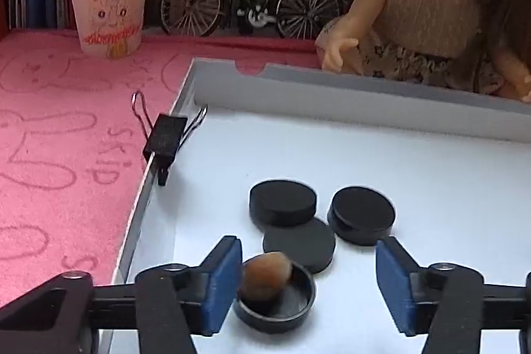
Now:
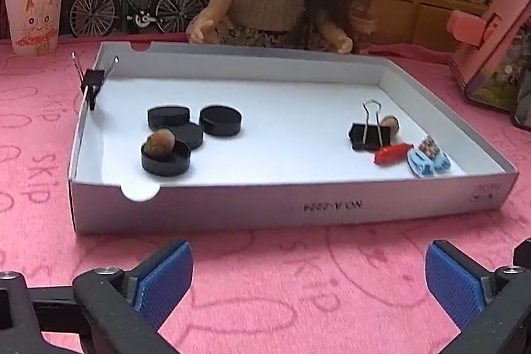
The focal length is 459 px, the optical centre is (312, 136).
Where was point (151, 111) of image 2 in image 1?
[257, 191]
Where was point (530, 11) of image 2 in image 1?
out of view
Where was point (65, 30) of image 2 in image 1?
[154, 23]
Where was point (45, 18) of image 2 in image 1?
[120, 12]
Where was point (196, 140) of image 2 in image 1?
[324, 257]
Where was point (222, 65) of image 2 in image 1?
[366, 105]
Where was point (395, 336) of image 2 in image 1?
out of view
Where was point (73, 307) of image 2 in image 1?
on the gripper
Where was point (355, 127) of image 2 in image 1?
out of view
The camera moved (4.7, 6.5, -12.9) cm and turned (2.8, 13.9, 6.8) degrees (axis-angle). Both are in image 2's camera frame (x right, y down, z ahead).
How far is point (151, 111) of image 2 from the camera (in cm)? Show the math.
Match in image 1: (257, 191)
Lens distortion: too large to triangulate
Estimated depth ≈ 34.2 cm
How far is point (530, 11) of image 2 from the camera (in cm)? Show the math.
Match in image 1: out of view, so can't triangulate
Estimated depth ≈ 48.1 cm
